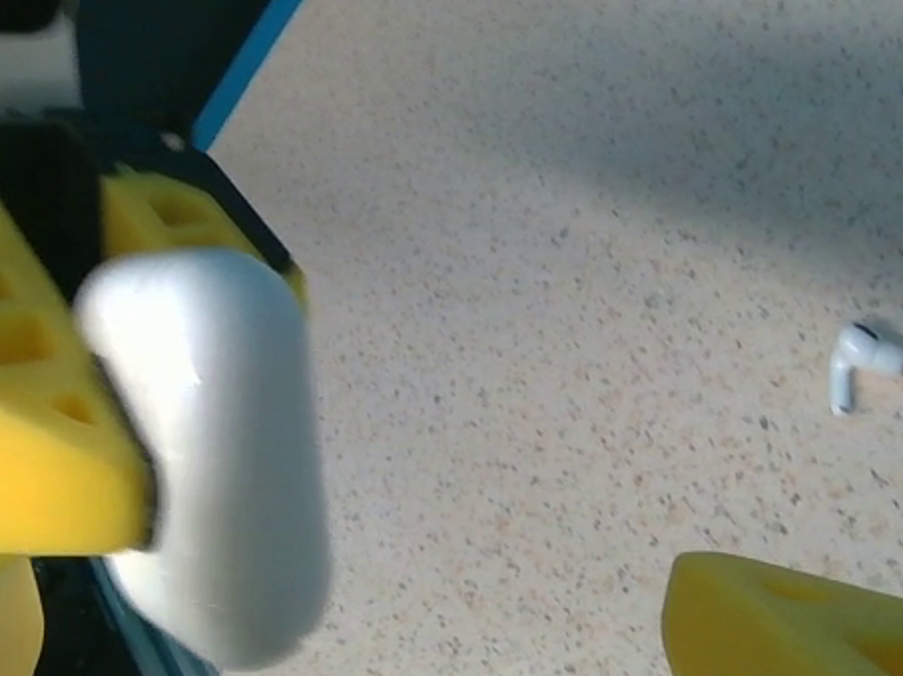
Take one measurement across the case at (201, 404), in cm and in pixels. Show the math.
Real size ≈ 5.7 cm
Edge pixels: (182, 249), (235, 668)
Size in the image = √((235 - 182)² + (668 - 249)²) = 422 px
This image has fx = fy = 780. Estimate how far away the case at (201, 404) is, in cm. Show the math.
Distance = focal length · real size / size in the image = 780 · 5.7 / 422 = 10.5 cm
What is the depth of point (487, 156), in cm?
45.1
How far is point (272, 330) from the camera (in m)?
0.100
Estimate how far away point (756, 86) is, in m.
0.350
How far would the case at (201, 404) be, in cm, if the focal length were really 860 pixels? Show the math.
Distance = focal length · real size / size in the image = 860 · 5.7 / 422 = 11.6 cm
